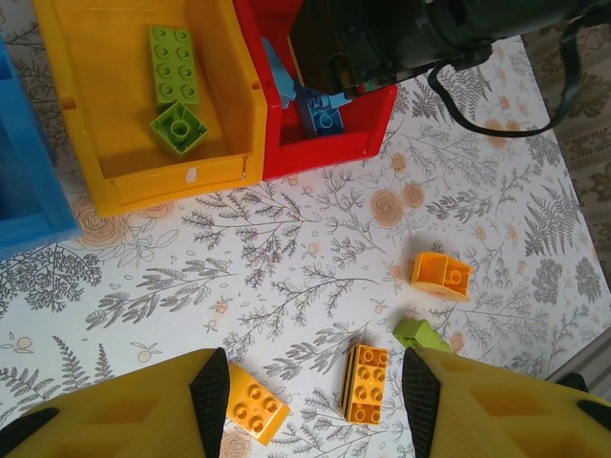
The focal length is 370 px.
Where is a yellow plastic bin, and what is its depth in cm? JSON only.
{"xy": [96, 38], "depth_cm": 28.6}
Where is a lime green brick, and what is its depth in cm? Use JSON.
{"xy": [170, 43], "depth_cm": 29.2}
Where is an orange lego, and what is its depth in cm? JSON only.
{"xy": [253, 407], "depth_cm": 27.4}
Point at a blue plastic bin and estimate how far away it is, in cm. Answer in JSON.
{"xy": [36, 218], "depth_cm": 20.4}
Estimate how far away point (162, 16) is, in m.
0.310
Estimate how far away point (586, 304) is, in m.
0.508
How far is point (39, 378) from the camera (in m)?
0.238
